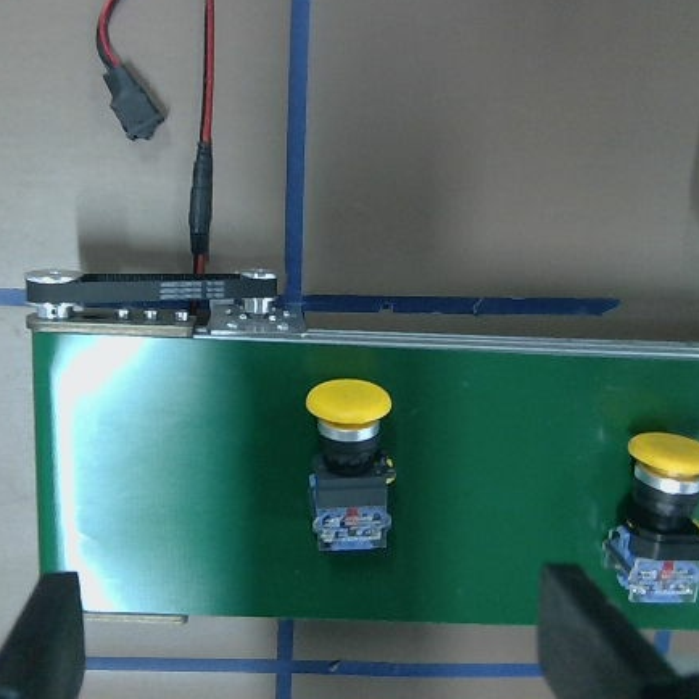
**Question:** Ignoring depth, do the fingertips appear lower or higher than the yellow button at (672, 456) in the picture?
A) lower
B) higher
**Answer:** A) lower

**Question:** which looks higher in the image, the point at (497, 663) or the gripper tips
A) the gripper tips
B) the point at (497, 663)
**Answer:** A) the gripper tips

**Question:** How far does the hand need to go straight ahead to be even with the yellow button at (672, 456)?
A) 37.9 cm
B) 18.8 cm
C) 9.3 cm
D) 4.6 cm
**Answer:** B) 18.8 cm

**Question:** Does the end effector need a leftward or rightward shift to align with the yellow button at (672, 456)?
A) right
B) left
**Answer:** A) right

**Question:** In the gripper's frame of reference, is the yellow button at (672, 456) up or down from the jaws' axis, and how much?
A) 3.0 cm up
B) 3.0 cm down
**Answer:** B) 3.0 cm down

